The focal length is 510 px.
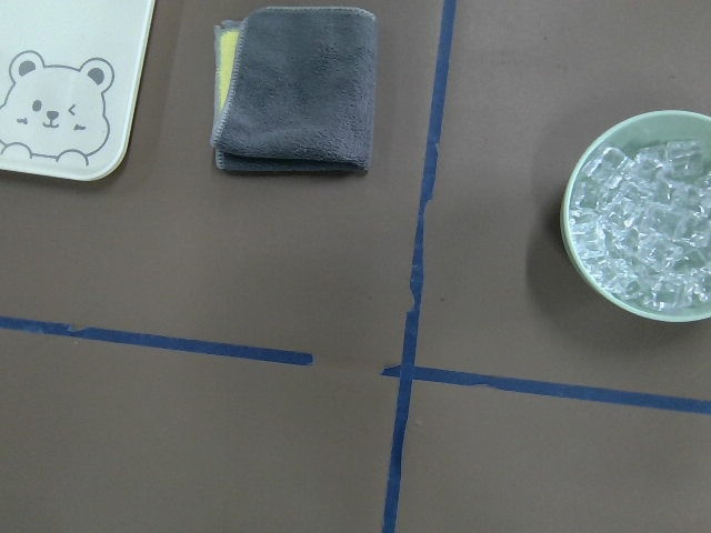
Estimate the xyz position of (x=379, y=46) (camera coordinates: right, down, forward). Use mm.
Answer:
(18, -174, 408)

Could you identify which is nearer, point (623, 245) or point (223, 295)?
point (623, 245)

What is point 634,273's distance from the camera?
34.1 cm

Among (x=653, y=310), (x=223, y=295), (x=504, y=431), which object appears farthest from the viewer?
(x=223, y=295)

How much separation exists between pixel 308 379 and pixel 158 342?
0.402 feet

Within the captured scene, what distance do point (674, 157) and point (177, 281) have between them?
0.373m

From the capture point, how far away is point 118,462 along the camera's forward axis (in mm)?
400

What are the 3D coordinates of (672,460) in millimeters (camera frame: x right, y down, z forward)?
(227, 141, 368)

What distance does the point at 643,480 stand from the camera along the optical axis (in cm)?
36.8

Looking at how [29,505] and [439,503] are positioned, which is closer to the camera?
[439,503]

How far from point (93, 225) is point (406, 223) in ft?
0.825

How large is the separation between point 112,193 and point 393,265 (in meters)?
0.235

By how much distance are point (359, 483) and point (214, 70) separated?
0.344m

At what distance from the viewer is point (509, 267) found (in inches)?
15.23

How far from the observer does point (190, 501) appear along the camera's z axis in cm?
39.4

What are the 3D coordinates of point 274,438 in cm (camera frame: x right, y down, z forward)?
(-6.3, 13.2, 39.2)

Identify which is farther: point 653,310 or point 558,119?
point 558,119

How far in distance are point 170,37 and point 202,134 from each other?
0.088m

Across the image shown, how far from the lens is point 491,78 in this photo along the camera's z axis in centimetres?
39.8

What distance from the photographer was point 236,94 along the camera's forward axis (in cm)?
39.7

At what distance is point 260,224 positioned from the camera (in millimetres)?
405

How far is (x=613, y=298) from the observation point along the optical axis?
32.6cm

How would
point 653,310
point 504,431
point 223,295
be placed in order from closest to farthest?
point 653,310, point 504,431, point 223,295
